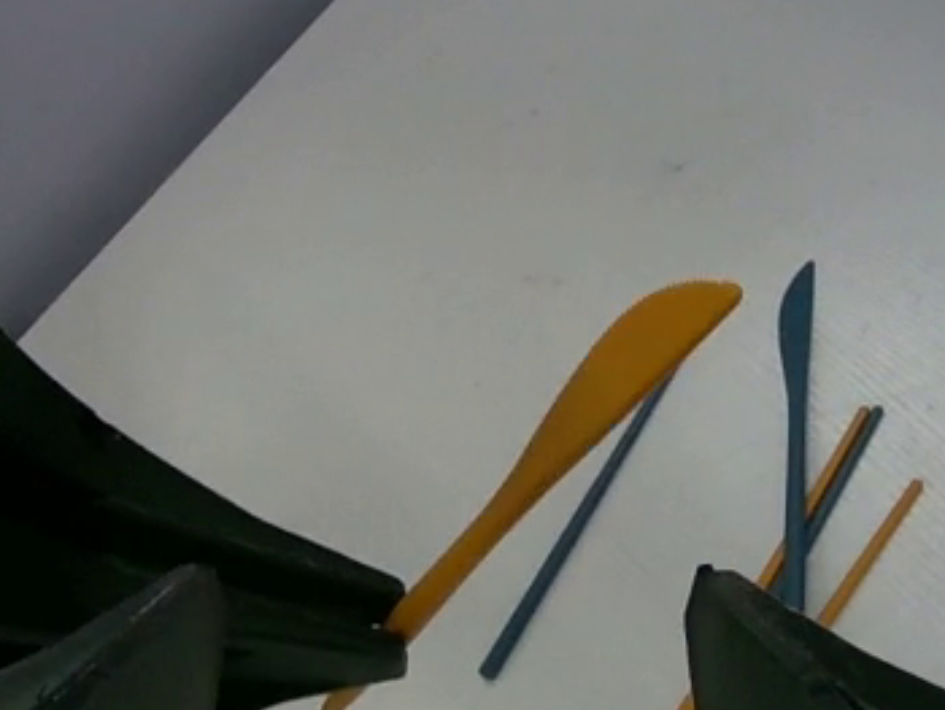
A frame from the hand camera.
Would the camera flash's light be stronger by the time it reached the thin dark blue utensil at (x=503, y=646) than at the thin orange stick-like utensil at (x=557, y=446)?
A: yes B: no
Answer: B: no
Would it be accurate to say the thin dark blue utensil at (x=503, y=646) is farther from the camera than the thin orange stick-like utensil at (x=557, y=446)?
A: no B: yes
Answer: B: yes
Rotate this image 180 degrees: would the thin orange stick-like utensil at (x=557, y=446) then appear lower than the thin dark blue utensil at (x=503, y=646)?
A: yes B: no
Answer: A: yes
